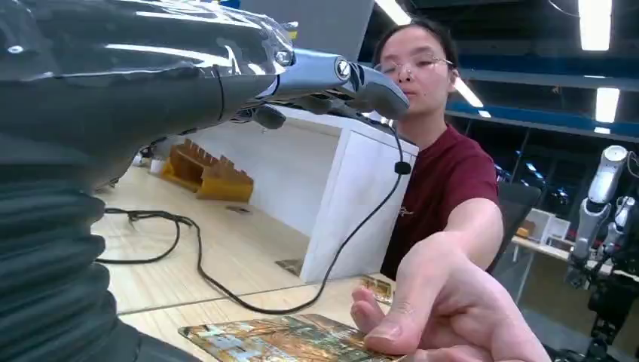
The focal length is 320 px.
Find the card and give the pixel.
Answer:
(279, 340)

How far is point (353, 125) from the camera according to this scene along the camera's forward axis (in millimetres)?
444

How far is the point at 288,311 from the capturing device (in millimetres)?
373
